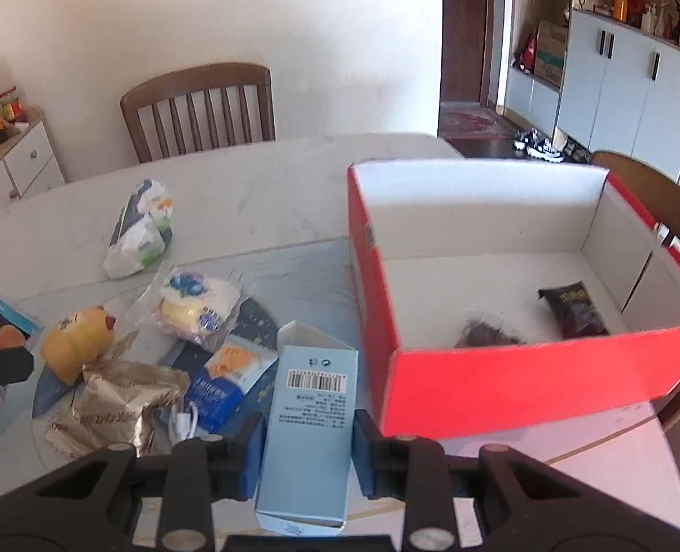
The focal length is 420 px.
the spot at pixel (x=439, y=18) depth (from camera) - 1.129 meters
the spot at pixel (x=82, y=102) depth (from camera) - 1.056 meters
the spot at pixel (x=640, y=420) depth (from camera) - 0.276 meters
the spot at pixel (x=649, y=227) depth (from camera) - 0.309 meters
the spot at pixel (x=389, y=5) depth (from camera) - 1.086 meters
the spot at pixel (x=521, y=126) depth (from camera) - 2.677 meters
